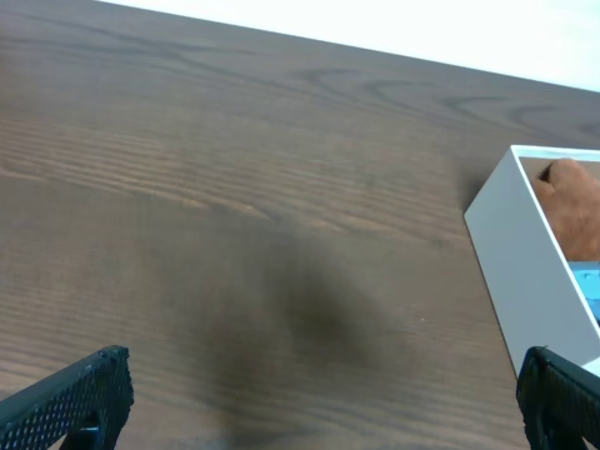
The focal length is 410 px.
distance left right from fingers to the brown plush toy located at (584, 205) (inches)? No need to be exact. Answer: The TCP must translate sideways to align with the brown plush toy located at (584, 205), by 9 inches to the right.
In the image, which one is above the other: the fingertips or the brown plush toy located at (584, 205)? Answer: The brown plush toy located at (584, 205) appears above the fingertips in the image.
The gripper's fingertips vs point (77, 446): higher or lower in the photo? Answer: In the photo, the gripper's fingertips appear higher than point (77, 446).
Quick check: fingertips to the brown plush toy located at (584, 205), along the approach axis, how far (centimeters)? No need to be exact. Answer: In the gripper's forward direction, the gap from the tips to the brown plush toy located at (584, 205) measures 24 centimeters.
